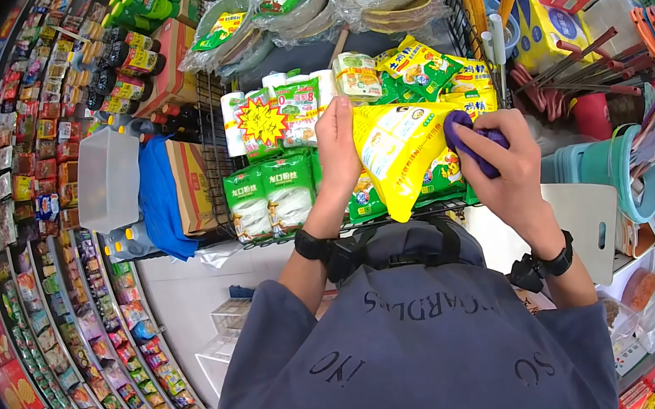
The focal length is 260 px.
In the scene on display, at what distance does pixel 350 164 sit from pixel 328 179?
0.034 metres

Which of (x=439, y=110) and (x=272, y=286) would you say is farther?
(x=272, y=286)

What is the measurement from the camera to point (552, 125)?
977 millimetres

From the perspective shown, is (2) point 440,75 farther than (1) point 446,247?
Yes

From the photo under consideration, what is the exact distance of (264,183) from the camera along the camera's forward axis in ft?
2.225

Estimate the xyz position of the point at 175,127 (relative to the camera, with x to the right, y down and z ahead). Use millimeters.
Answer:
(-531, -268, 758)

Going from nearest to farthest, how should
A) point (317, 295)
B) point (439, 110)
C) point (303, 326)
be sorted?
point (439, 110) < point (303, 326) < point (317, 295)

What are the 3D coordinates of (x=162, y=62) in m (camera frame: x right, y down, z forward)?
(-0.499, -0.419, 0.565)

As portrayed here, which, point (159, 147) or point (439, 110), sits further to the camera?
point (159, 147)

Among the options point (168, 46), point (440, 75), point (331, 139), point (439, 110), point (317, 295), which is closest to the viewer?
point (439, 110)

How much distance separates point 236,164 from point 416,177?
70.0 cm

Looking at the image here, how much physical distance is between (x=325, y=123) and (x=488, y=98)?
1.542 ft

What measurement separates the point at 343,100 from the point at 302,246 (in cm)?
20.7

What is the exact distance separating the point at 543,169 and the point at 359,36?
3.259ft

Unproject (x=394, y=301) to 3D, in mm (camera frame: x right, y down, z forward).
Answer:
(84, 122, 302)

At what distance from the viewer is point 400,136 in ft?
0.881

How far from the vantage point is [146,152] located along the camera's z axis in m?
0.676

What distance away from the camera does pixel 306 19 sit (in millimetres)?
541

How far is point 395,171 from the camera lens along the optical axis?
27.4 centimetres

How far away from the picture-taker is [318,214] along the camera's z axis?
0.347 m

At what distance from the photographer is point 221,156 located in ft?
2.837

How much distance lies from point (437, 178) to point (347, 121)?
363 millimetres

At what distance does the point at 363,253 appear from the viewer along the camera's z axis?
1.445 feet
